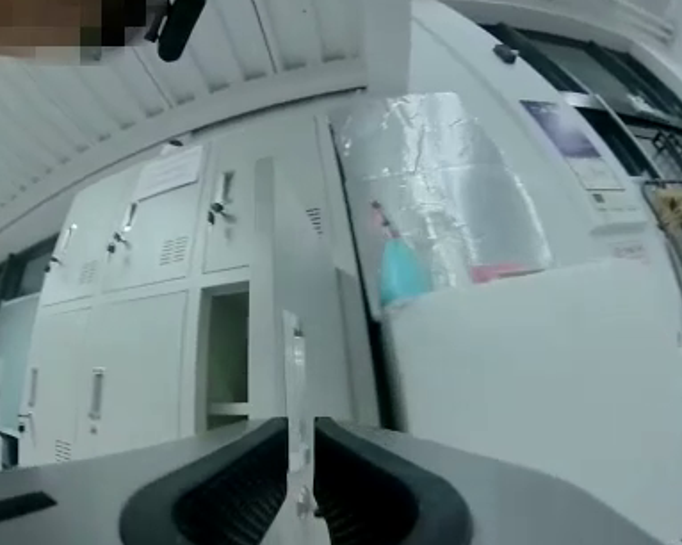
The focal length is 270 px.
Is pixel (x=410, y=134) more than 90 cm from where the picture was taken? no
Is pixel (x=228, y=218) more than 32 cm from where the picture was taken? yes
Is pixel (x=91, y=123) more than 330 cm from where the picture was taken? no
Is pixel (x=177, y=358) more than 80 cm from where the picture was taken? no
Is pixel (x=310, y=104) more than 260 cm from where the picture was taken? no
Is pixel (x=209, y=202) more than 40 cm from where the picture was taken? yes
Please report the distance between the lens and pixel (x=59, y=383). roughly 38.6 cm
